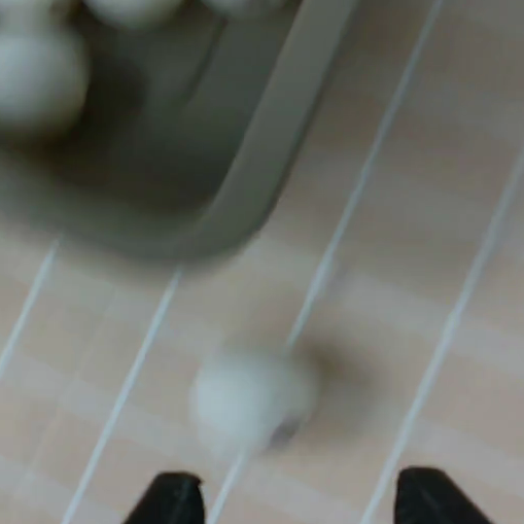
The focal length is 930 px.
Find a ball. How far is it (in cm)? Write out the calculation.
Pixel: (31, 55)
Opposite edges: (23, 24), (34, 138)
Size in pixels = √((34 − 23)² + (138 − 24)²) = 115 px
Physical size ≈ 4.0 cm
Distance from the camera = focal length × physical size ÷ size in pixels = 930 × 4.0 ÷ 115 = 32.3 cm
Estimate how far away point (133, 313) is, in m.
0.335
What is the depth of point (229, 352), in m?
0.296
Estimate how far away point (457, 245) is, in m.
0.314
